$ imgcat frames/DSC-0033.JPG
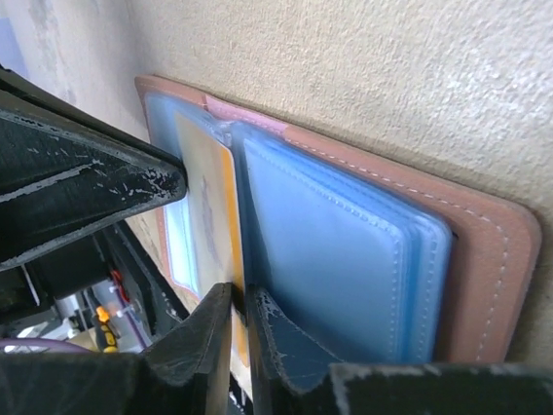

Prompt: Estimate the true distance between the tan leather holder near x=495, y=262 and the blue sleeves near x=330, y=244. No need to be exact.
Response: 3 cm

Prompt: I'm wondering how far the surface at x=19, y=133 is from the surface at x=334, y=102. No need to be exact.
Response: 11 cm

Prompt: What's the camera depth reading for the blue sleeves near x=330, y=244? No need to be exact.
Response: 10 cm

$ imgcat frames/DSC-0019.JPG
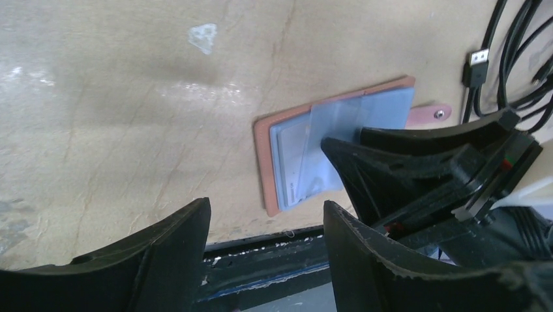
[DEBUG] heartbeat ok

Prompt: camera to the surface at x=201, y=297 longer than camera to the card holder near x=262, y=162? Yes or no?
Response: yes

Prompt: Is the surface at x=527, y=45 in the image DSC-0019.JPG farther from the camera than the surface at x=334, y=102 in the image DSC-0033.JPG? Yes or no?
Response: yes

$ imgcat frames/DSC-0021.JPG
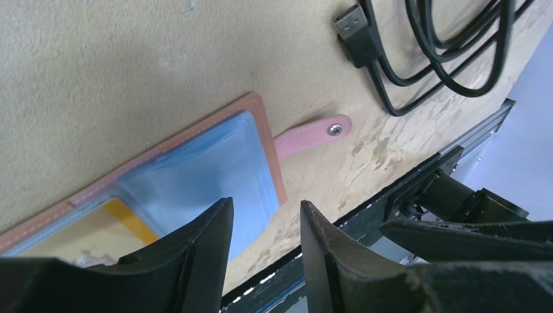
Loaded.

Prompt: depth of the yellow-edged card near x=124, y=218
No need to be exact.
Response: 14 cm

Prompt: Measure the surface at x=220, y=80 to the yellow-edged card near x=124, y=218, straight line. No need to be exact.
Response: 8 cm

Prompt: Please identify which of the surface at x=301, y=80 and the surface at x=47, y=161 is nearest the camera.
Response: the surface at x=47, y=161

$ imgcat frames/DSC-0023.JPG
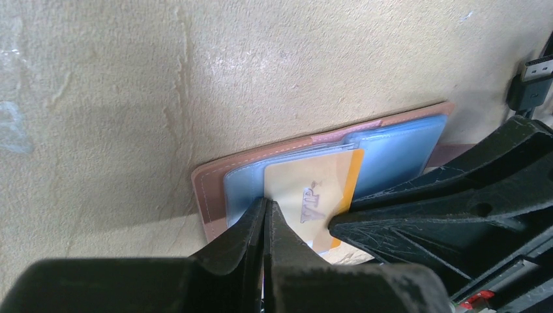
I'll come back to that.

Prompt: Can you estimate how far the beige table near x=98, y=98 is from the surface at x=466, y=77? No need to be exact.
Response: 19 cm

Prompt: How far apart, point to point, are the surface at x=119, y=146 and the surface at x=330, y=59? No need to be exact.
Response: 9 cm

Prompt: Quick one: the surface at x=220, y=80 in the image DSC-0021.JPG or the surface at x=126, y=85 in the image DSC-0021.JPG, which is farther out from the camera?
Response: the surface at x=220, y=80 in the image DSC-0021.JPG

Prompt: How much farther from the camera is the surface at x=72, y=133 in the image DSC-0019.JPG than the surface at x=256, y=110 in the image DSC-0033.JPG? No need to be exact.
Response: 4 cm

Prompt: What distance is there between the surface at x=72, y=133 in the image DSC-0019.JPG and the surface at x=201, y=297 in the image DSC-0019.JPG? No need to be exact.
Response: 22 cm

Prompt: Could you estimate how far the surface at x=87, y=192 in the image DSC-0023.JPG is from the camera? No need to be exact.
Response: 10 cm

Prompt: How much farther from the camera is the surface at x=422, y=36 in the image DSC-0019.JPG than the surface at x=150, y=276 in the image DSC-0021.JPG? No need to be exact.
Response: 19 cm

